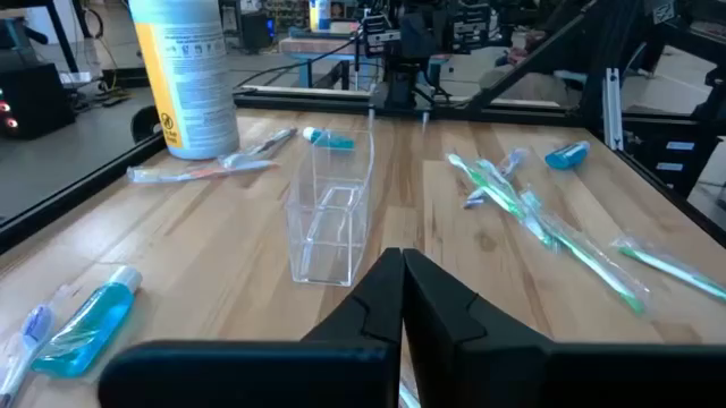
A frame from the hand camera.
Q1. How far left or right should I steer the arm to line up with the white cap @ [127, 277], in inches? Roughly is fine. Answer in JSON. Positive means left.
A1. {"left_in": 9}

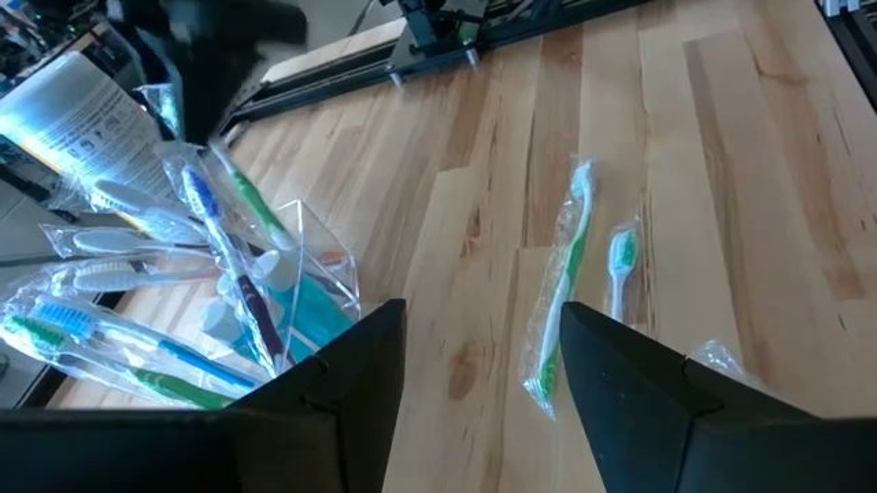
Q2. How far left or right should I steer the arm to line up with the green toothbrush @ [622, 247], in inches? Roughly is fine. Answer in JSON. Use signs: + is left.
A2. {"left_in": -4}

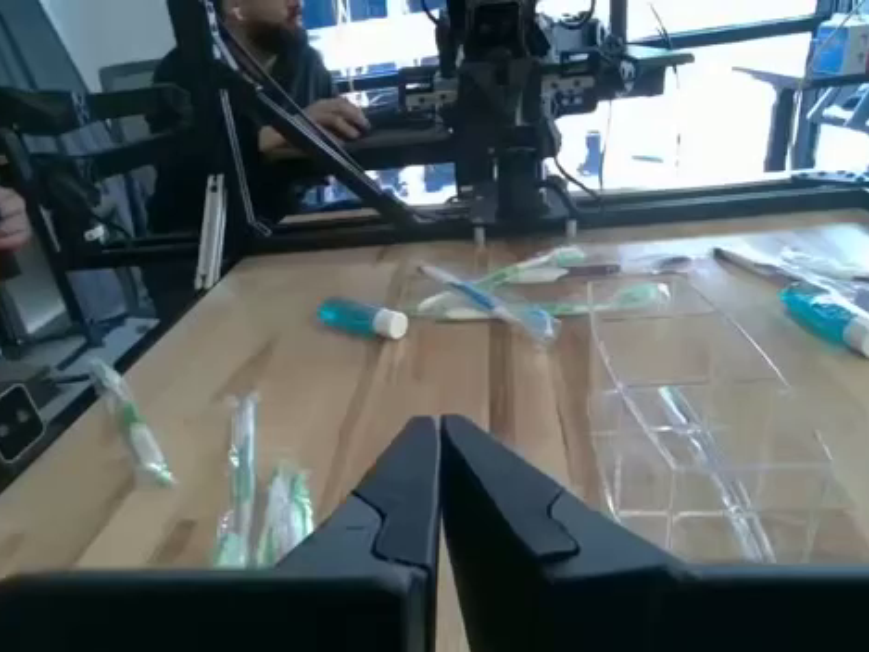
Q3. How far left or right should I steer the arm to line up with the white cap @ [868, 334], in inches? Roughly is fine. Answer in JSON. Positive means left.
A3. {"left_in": -12}

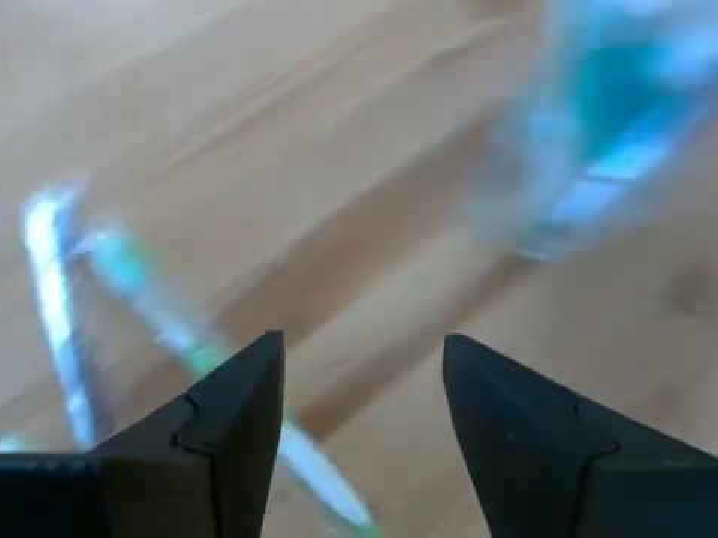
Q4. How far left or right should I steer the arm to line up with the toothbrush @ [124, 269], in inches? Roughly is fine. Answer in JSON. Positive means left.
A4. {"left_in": 4}

